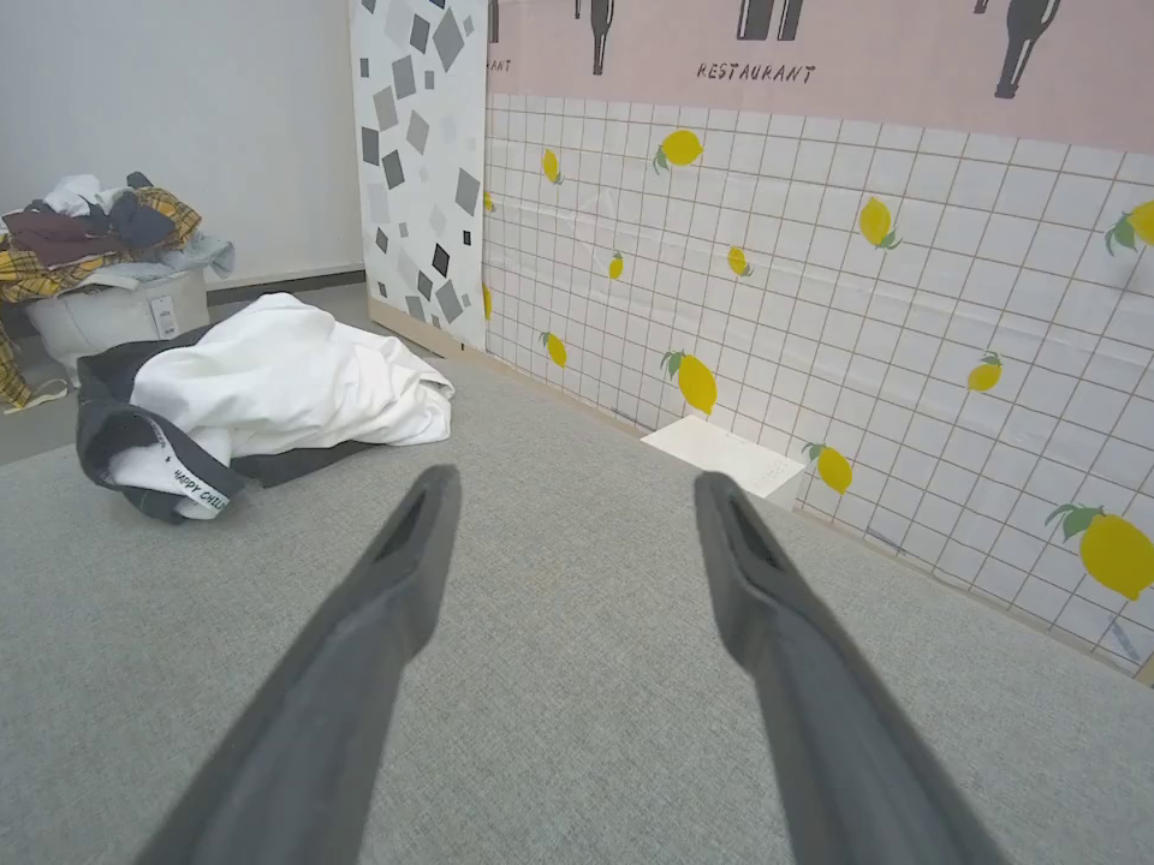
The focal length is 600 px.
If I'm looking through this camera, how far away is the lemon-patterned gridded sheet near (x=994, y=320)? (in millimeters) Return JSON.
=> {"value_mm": 694}
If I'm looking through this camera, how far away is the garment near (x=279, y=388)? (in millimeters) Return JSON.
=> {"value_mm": 374}
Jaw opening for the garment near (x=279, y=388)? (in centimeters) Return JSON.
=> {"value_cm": 12}
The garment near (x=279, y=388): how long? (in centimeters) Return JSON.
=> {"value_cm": 25}
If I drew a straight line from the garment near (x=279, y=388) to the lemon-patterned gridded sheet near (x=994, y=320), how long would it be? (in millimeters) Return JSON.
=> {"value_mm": 773}
